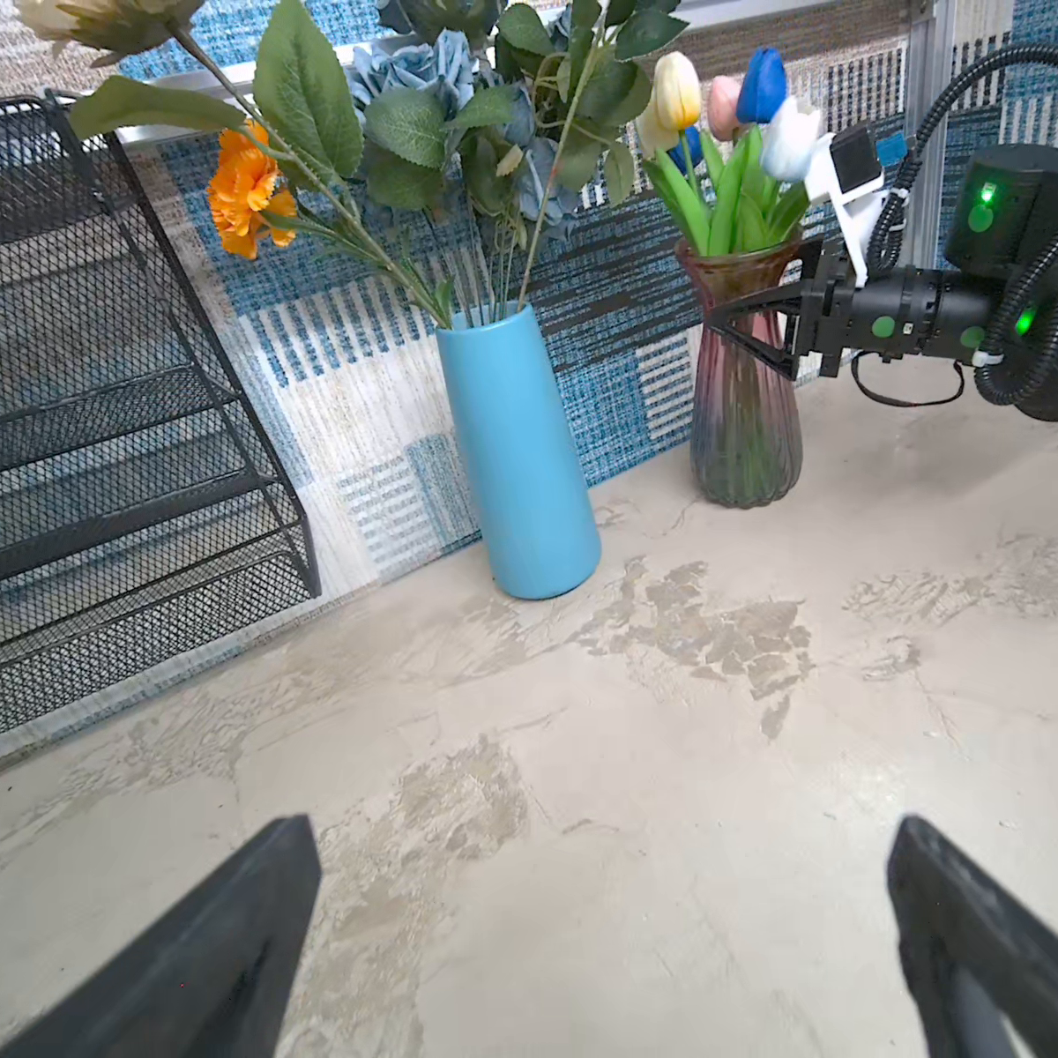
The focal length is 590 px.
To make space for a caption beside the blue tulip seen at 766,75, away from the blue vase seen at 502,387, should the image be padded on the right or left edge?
right

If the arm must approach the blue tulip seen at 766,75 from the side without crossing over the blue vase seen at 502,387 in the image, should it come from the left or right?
right

